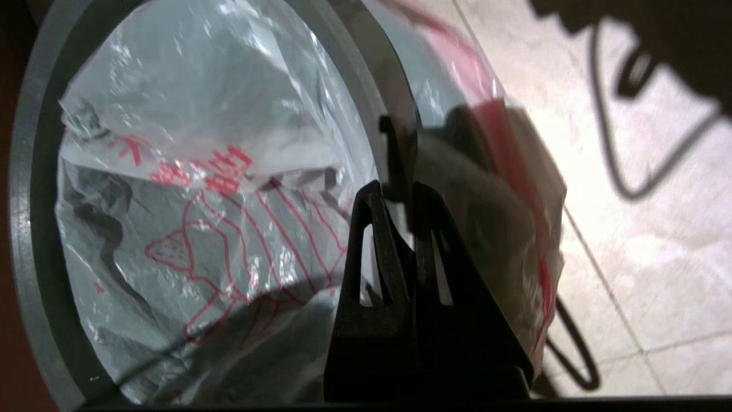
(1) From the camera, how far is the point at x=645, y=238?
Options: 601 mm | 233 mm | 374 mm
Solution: 374 mm
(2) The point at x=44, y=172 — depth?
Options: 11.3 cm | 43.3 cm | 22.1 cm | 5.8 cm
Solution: 22.1 cm
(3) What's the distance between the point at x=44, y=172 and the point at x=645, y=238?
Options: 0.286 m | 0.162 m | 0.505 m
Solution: 0.505 m
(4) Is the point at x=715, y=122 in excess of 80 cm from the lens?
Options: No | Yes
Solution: No
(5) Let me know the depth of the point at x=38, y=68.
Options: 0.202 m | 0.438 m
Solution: 0.202 m
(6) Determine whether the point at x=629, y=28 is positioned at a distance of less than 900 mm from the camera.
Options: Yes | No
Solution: Yes
